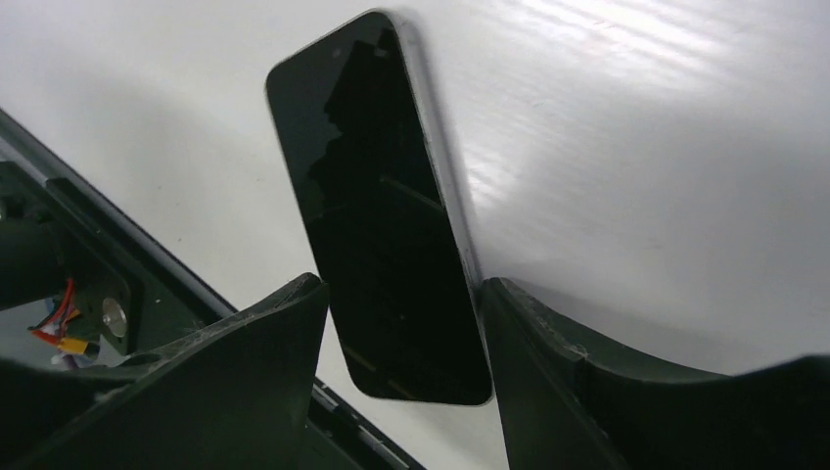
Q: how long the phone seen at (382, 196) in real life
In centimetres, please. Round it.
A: 15
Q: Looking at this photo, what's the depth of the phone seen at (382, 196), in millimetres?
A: 160
